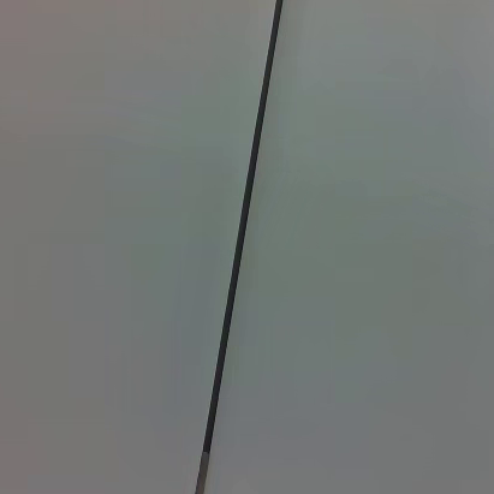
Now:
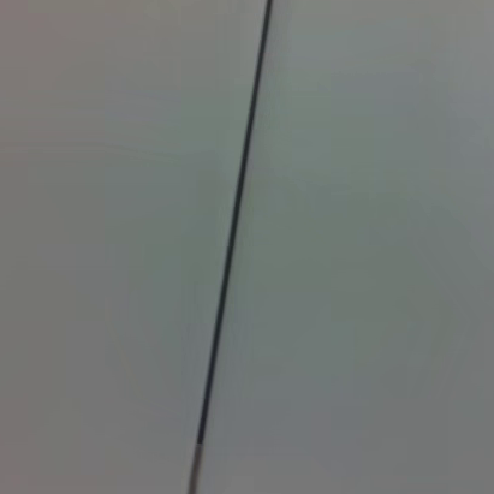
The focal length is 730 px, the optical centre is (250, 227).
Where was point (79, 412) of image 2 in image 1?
[73, 417]
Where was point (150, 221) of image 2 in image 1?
[152, 212]
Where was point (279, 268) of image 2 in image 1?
[289, 265]
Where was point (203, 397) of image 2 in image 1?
[206, 402]
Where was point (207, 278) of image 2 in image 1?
[212, 274]
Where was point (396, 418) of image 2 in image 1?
[413, 428]
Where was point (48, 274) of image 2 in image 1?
[41, 267]
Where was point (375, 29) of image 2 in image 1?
[395, 10]
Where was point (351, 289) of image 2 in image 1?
[366, 288]
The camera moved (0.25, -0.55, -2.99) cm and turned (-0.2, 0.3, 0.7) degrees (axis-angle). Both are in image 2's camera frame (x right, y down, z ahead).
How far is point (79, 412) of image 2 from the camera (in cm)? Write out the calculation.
Same point in image 1: (73, 417)
Lens distortion: small
Without the rotation = (73, 417) rotated by (0.2, -0.3, -0.7) degrees = (71, 417)
Disparity in x = 71 − 79 = -8 px, too small to triangulate
Depth ≈ 41.4 cm
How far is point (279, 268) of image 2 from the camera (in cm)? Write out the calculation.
Same point in image 1: (289, 265)
Lens distortion: small
Without the rotation = (289, 265) rotated by (0.2, -0.3, -0.7) degrees = (286, 262)
Disparity in x = 286 − 279 = 7 px, too small to triangulate
Depth ≈ 44.5 cm
